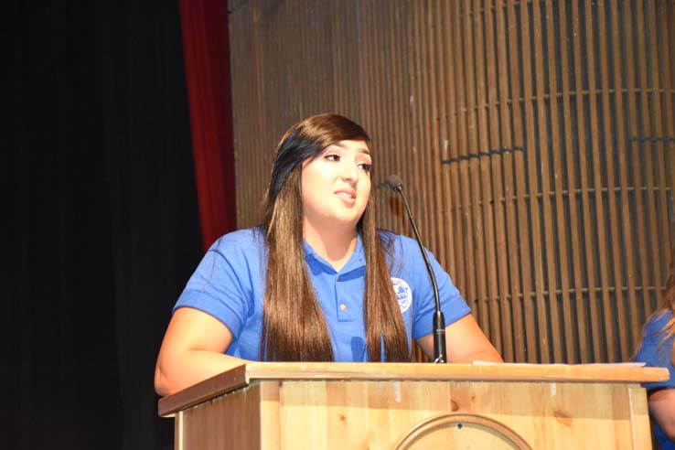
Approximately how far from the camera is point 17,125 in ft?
36.6

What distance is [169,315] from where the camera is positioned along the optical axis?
38.5 feet

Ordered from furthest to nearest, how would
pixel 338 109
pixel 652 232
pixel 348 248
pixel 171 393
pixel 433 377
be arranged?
pixel 338 109 → pixel 652 232 → pixel 348 248 → pixel 171 393 → pixel 433 377

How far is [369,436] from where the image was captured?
372 cm

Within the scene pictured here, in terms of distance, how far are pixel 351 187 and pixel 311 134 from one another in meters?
0.18

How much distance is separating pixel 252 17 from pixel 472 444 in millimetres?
9186

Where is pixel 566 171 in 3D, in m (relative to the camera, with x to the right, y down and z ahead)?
(1.02, -0.24, 8.81)

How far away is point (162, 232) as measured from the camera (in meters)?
11.9

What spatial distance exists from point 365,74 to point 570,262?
93.0 inches

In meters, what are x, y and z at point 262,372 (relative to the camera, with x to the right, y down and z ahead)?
(-0.13, 0.26, 3.56)

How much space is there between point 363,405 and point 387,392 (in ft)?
0.20

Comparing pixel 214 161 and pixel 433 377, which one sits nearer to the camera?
pixel 433 377

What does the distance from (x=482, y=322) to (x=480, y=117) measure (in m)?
0.94

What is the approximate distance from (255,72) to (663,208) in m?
4.52

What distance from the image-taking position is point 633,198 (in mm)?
8762

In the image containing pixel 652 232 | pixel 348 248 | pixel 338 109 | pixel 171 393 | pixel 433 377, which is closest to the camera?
pixel 433 377

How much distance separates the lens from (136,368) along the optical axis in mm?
11323

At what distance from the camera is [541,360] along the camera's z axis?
869 cm

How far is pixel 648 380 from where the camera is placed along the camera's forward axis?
13.4 ft

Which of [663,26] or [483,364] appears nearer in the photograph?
[483,364]

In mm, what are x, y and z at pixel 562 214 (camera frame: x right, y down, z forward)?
(989, -46, 8755)

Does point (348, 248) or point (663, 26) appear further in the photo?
point (663, 26)

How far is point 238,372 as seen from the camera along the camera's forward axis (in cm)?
361
